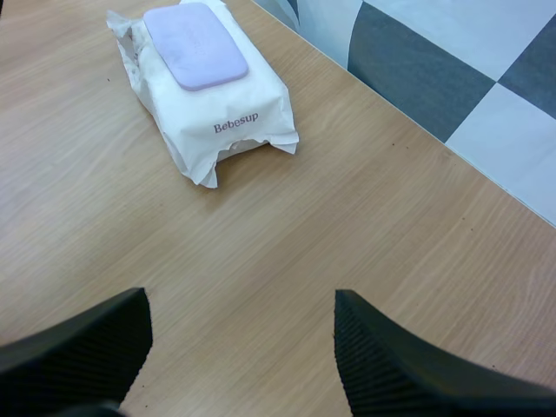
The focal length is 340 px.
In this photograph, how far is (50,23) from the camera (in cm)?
41.5

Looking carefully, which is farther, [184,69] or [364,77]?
[364,77]

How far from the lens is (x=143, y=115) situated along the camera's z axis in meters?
0.363

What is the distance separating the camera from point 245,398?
0.255 metres

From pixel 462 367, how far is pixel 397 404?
0.015m

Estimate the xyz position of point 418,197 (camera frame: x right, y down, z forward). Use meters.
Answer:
(0.138, -0.014, 0.336)

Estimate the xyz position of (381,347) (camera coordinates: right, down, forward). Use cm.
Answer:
(2.3, 3.1, 7.7)

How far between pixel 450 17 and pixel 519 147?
13.7cm

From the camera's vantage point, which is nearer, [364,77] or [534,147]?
[534,147]

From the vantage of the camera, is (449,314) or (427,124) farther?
(427,124)

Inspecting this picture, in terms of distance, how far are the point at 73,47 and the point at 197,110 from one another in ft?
0.793

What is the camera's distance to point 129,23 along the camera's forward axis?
332 mm

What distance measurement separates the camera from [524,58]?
28.4cm

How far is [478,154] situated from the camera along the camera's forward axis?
0.347 meters

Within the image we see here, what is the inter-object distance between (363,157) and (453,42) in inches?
5.23

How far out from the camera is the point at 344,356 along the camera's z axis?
102 mm

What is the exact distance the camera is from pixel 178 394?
254mm

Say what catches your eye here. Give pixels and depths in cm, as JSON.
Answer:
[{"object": "lettering", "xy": [235, 124], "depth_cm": 29.0}]
